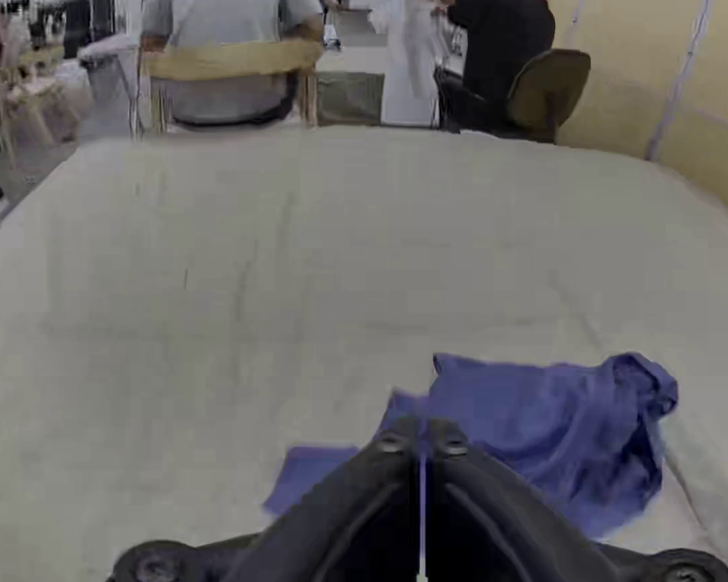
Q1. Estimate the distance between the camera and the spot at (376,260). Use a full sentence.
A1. The spot at (376,260) appears at a camera distance of 0.533 m.

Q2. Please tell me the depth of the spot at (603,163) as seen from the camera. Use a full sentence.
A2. The estimated depth of the spot at (603,163) from the camera is 0.988 m.

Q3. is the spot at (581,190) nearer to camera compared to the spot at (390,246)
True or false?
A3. False

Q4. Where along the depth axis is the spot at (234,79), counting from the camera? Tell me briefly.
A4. The spot at (234,79) sits 0.863 m from the camera.

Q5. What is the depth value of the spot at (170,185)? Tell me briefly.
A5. The spot at (170,185) sits 0.663 m from the camera.

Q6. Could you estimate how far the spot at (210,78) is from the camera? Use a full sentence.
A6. The camera sees the spot at (210,78) at a depth of 0.822 m.

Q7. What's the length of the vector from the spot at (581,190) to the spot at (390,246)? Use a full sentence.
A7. The 3D distance between the spot at (581,190) and the spot at (390,246) comes to 0.560 m.

